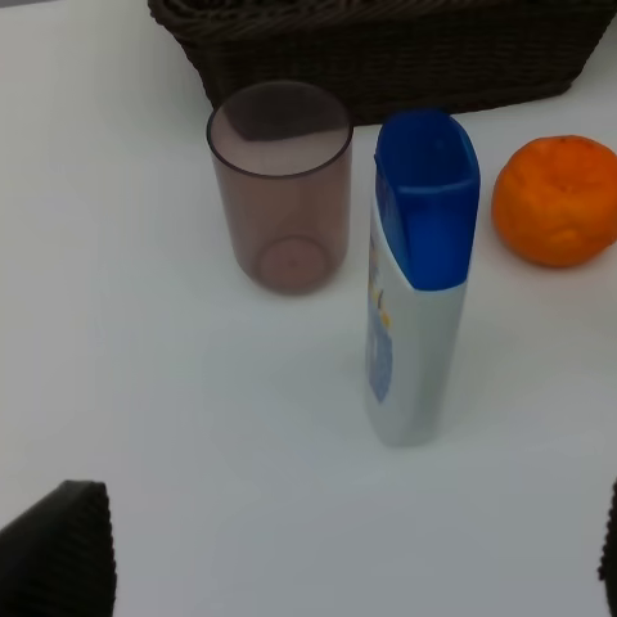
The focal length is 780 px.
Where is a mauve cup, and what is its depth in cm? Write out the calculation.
Pixel: (280, 134)
Edge pixels: (268, 83), (316, 287)
Apparent size = √((316 - 268)² + (287 - 83)²) = 210 px
Physical size ≈ 11.1 cm
Depth = focal length × physical size / apparent size = 780 × 11.1 / 210 = 41.2 cm
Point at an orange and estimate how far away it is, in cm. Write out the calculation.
Pixel: (561, 202)
Edge pixels: (562, 136), (562, 266)
Apparent size = 266 - 136 = 130 px
Physical size ≈ 7.2 cm
Depth = focal length × physical size / apparent size = 780 × 7.2 / 130 = 43.2 cm
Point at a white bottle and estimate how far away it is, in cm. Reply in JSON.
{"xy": [427, 193], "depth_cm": 25.2}
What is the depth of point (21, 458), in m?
0.381
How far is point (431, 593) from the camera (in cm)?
34.3
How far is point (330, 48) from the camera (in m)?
0.454
